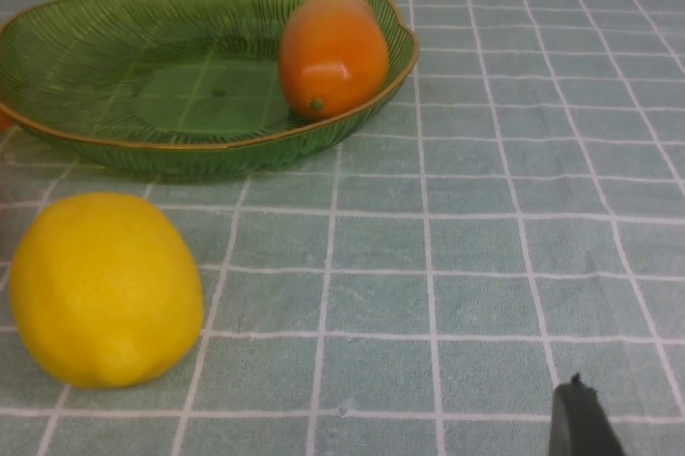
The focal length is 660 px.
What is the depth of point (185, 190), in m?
0.354
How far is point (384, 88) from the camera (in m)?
0.395
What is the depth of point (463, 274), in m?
0.313
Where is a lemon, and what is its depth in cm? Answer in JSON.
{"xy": [104, 277], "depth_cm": 23.1}
